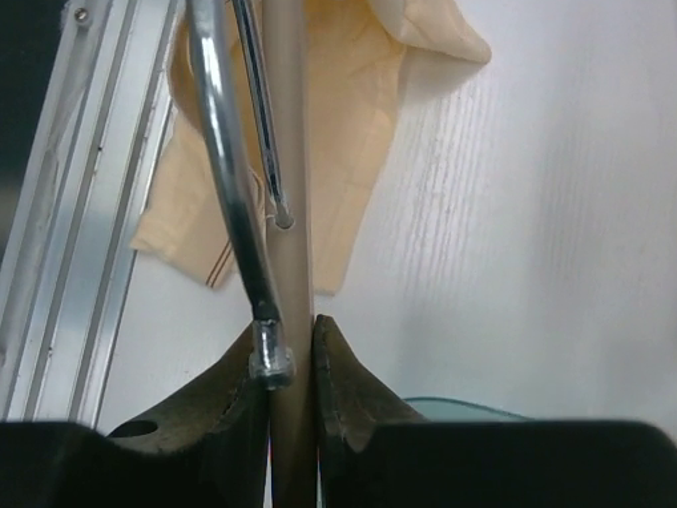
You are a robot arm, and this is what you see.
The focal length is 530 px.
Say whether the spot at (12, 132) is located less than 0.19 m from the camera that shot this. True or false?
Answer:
false
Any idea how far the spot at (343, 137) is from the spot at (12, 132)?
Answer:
0.228 m
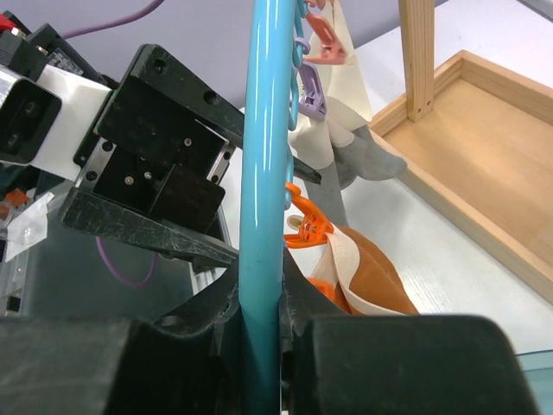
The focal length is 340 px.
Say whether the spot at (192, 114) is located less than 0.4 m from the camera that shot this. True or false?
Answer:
true
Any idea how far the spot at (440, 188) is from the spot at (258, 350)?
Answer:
0.464 m
